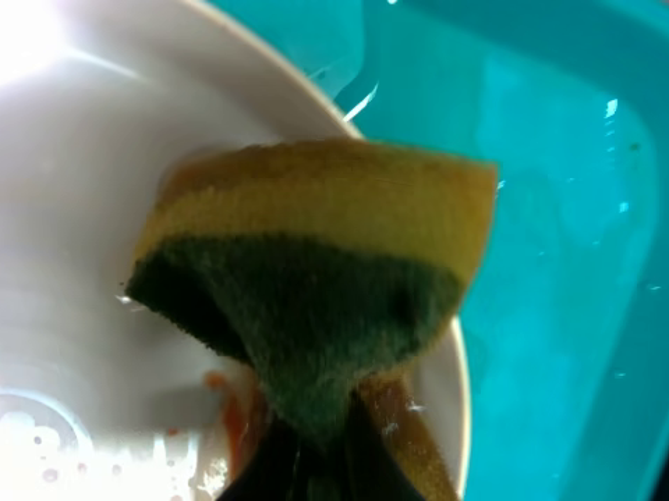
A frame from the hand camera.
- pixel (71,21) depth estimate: 7.6 centimeters
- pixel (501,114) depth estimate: 10.3 centimeters
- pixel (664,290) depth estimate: 12.2 centimeters
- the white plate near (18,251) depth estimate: 8.4 centimeters
